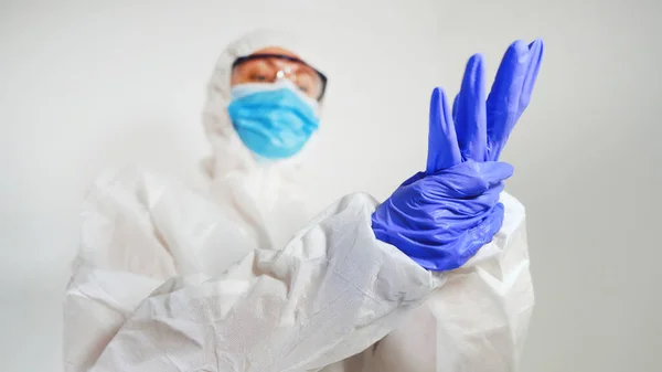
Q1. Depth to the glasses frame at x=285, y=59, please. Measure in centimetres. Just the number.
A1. 97.3

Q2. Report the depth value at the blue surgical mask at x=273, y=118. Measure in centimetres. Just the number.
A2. 93.6

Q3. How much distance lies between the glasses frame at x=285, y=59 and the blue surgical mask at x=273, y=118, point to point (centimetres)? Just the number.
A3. 9.6

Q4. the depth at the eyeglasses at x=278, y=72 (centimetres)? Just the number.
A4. 96.0

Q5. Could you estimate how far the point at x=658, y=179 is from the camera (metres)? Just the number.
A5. 0.928

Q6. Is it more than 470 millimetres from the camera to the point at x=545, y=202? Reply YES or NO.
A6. YES

